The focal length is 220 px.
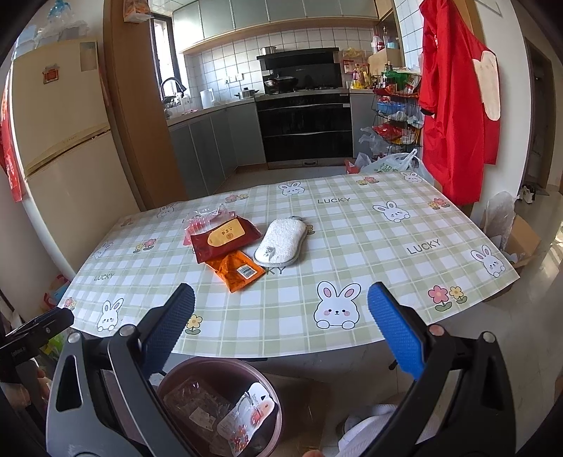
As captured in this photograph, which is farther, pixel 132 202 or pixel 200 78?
pixel 200 78

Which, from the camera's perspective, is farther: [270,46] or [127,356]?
[270,46]

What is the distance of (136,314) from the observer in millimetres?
341

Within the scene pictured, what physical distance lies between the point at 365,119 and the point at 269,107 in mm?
929

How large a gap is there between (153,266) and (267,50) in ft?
8.217

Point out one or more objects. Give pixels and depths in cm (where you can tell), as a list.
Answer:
- table [404, 264]: 36.5 cm
- brown bin [277, 418]
- white hair-clip card [246, 418]
- orange wrapper [239, 270]: 41.5 cm
- pink pack [204, 221]: 55.9 cm
- dark red packet [225, 239]: 46.9 cm

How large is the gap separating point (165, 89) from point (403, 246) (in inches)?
96.84

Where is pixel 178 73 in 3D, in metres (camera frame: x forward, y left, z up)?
(1.972, 1.288, 1.884)

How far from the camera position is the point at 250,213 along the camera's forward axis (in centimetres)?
60.3

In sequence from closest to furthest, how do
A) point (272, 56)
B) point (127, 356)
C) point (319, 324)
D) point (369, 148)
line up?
point (127, 356), point (319, 324), point (369, 148), point (272, 56)

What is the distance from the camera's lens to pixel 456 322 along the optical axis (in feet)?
1.886

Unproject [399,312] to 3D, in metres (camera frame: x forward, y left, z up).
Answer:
(0.078, -0.051, -0.038)

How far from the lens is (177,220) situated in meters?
0.640

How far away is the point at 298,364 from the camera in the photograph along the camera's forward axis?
0.669 meters

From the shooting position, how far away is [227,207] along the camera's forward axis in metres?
0.654

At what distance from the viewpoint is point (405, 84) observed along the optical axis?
43.12 inches

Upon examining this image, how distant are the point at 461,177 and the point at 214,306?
0.871 meters

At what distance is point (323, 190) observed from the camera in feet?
2.164
